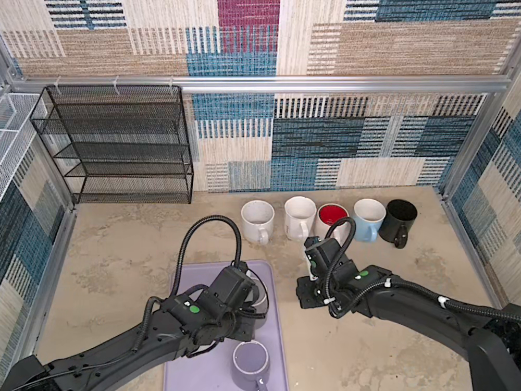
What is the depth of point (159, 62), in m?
0.94
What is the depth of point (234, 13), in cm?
85.4
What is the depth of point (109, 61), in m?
0.93
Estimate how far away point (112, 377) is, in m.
0.48
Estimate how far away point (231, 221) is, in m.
0.71
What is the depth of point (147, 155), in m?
1.16
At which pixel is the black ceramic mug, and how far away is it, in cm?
(400, 215), 104.3 cm
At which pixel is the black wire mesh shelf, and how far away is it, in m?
(110, 144), 1.121 m
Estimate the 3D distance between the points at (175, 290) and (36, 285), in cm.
60.7
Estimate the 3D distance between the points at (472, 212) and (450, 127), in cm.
25.9
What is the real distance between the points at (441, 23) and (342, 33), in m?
0.22
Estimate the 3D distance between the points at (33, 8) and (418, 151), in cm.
104.6
